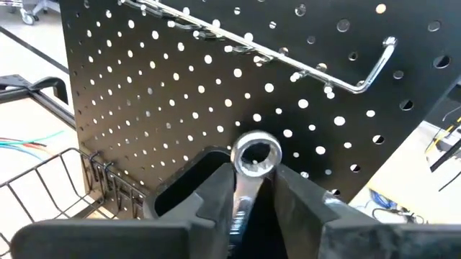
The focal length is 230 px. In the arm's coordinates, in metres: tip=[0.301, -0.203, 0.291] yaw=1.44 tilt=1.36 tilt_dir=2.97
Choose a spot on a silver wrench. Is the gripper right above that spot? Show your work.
Silver wrench: pixel (253, 157)
Where the gripper would land: (254, 170)
Offset right in the picture ≈ 0.000 m
Offset up in the picture ≈ 0.006 m
Picture right, in the arm's axes = (cos(yaw), sin(yaw)) = (cos(1.44), sin(1.44)) = (0.130, 0.991)
Picture up, in the arm's axes = (-sin(yaw), cos(yaw)) = (-0.991, 0.130)
Move = offset right × picture right + offset up × picture up = 0.000 × (0.130, 0.991) + 0.006 × (-0.991, 0.130) = (-0.006, 0.001) m
Target = tip + move = (0.301, -0.203) + (-0.006, 0.001) = (0.295, -0.202) m
Length of the move = √((-0.006)² + 0.001²) = 0.006 m
Lined up (within 0.02 m)? 0.006 < 0.02, so yes
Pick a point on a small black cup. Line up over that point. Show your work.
Small black cup: pixel (189, 181)
Where the gripper would land: (254, 170)
Offset right in the picture ≈ -0.031 m
Offset up in the picture ≈ 0.035 m (as if seen from straight overhead; perspective puts the point's pixel below the landing spot)
Picture right, in the arm's axes = (cos(yaw), sin(yaw)) = (cos(1.44), sin(1.44)) = (0.130, 0.991)
Picture up, in the arm's axes = (-sin(yaw), cos(yaw)) = (-0.991, 0.130)
Move = offset right × picture right + offset up × picture up = -0.031 × (0.130, 0.991) + 0.035 × (-0.991, 0.130) = (-0.039, -0.026) m
Target = tip + move = (0.301, -0.203) + (-0.039, -0.026) = (0.262, -0.229) m
Length of the move = √((-0.039)² + (-0.026)²) = 0.047 m
Lined up already (within 0.02 m)? 0.047 ≥ 0.02, so no
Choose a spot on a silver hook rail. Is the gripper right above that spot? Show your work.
Silver hook rail: pixel (245, 44)
Where the gripper would land: (254, 170)
Offset right in the picture ≈ -0.010 m
Offset up in the picture ≈ 0.080 m
Picture right, in the arm's axes = (cos(yaw), sin(yaw)) = (cos(1.44), sin(1.44)) = (0.130, 0.991)
Picture up, in the arm's axes = (-sin(yaw), cos(yaw)) = (-0.991, 0.130)
Move = offset right × picture right + offset up × picture up = -0.010 × (0.130, 0.991) + 0.080 × (-0.991, 0.130) = (-0.081, 0.000) m
Target = tip + move = (0.301, -0.203) + (-0.081, 0.000) = (0.220, -0.203) m
Length of the move = √((-0.081)² + 0.000²) = 0.081 m
Lined up (within 0.02 m)? 0.081 ≥ 0.02, so no
